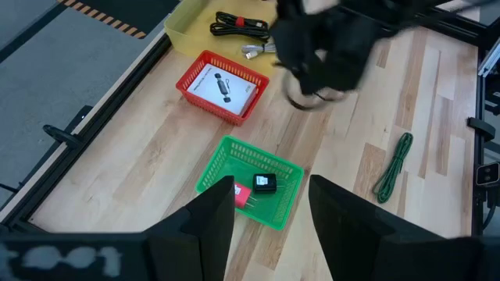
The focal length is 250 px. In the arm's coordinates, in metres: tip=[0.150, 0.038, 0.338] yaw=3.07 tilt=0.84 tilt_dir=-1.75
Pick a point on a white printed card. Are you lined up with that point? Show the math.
White printed card: at (225, 86)
Going straight down, the gripper lands at: (233, 252)
Error right in the image ~ -0.028 m
Error up in the image ~ 0.308 m
Image right, in the arm's axes = (cos(yaw), sin(yaw)) = (cos(3.07), sin(3.07)) = (-0.997, 0.072)
Image up, in the arm's axes = (-sin(yaw), cos(yaw)) = (-0.072, -0.997)
Move = error right * image right + error up * image up = -0.028 * (-0.997, 0.072) + 0.308 * (-0.072, -0.997) = (0.006, -0.309) m
New position = tip + move = (0.150, 0.038) + (0.006, -0.309) = (0.156, -0.271) m
Length of the move = sqrt(0.006**2 + (-0.309)**2) = 0.309 m
Lined up (within 0.02 m)? 0.309 >= 0.02, so no
